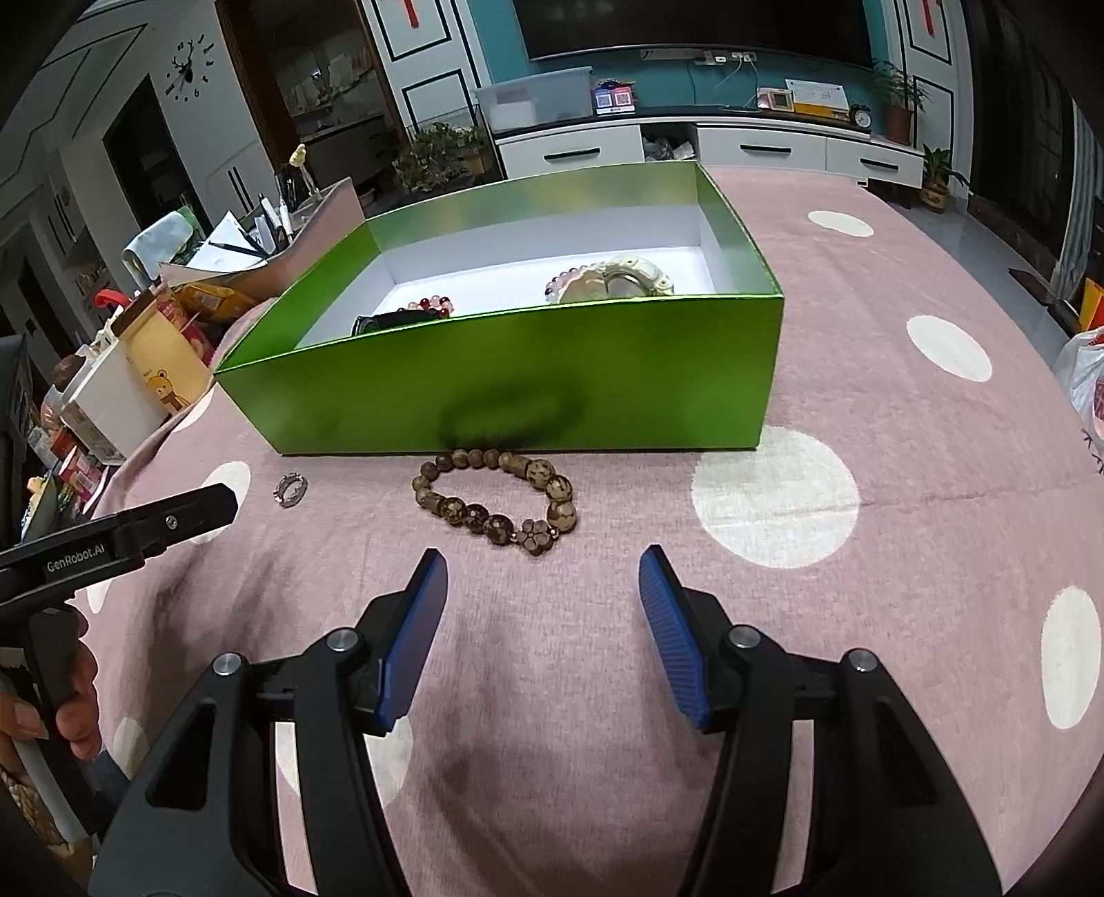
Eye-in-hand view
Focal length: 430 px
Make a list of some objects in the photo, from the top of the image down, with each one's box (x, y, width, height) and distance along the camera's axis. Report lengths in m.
1. clear plastic bin: [475, 66, 118, 66], 1.290 m
2. white TV cabinet: [495, 112, 428, 76], 1.254 m
3. green potted plant: [393, 121, 80, 73], 1.560 m
4. green box: [215, 162, 568, 293], 0.140 m
5. brown beaded bracelet: [412, 448, 165, 108], 0.155 m
6. silver ring: [273, 472, 35, 37], 0.213 m

